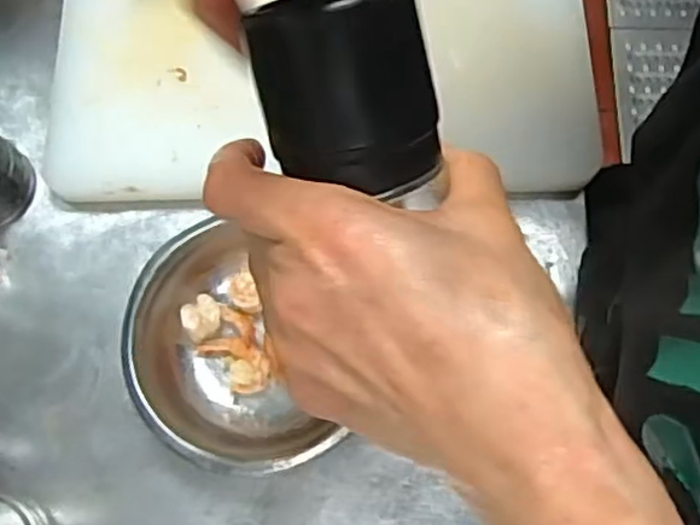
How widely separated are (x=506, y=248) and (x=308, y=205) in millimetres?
56

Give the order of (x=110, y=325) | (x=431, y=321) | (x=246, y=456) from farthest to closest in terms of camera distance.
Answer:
(x=110, y=325)
(x=246, y=456)
(x=431, y=321)

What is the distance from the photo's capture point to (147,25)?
0.479m

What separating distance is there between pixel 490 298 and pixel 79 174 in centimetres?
35.0

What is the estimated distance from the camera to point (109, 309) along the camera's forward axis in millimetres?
443

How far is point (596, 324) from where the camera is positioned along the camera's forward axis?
1.274 ft

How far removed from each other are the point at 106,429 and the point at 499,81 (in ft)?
1.054

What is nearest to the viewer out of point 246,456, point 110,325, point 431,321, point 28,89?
point 431,321

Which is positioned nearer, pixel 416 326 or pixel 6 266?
pixel 416 326

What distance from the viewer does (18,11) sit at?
51.3 centimetres

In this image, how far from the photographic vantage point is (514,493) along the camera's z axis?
18.6 centimetres

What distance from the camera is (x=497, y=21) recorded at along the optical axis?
1.534ft

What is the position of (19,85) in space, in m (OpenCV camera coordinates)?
(-0.225, -0.121, 0.493)

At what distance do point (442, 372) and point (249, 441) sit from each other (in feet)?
0.804

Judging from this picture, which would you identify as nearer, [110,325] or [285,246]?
[285,246]

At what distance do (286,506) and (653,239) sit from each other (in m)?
0.250

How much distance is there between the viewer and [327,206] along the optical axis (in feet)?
0.638

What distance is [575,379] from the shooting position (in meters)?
0.182

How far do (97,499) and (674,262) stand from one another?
331 millimetres

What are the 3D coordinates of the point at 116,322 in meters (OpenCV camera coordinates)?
(-0.140, 0.036, 0.440)

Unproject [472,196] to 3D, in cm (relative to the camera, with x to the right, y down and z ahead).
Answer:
(3.7, -2.0, 22.0)

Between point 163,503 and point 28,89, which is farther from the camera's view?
point 28,89

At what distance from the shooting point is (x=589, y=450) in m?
0.178
